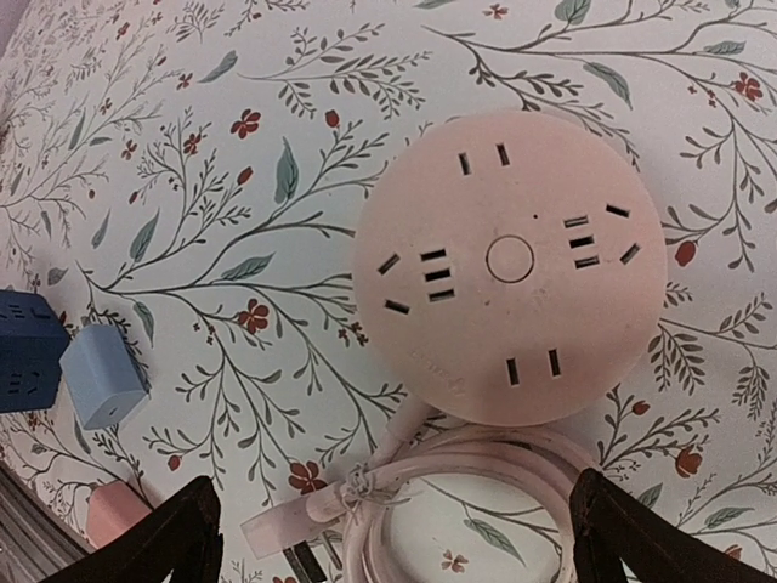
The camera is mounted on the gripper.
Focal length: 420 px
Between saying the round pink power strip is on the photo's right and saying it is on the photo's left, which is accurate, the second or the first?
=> the first
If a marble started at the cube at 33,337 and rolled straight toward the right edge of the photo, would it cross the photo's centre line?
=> yes
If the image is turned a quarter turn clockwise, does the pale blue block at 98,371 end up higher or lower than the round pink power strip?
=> higher
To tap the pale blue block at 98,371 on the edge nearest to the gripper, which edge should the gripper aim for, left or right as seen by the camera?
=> right
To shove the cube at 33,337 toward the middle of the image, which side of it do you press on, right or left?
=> left
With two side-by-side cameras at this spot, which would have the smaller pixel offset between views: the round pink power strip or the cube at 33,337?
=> the cube
